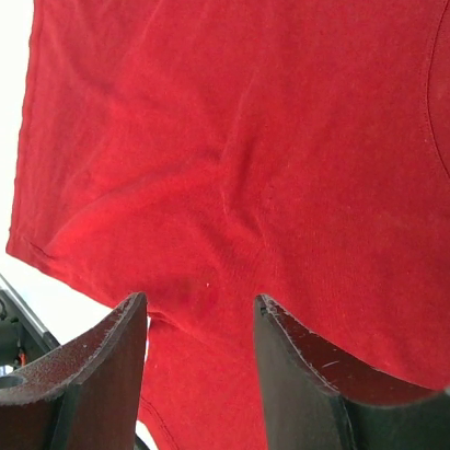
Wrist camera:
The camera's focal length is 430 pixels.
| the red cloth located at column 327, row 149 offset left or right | Right: 3.0 inches. |
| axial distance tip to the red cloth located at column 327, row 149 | 5.1 inches. |
